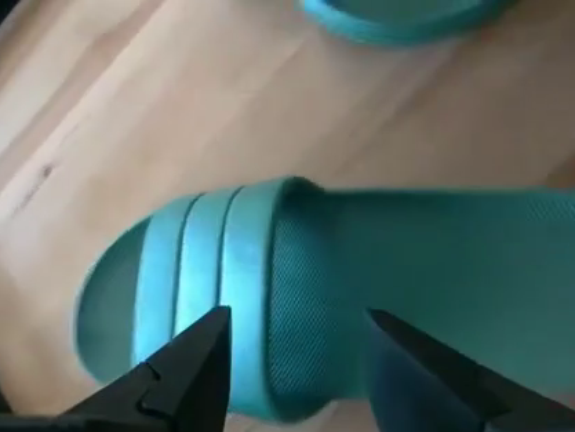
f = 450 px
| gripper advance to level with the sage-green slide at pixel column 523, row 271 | 68 mm |
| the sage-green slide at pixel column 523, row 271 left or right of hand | right |
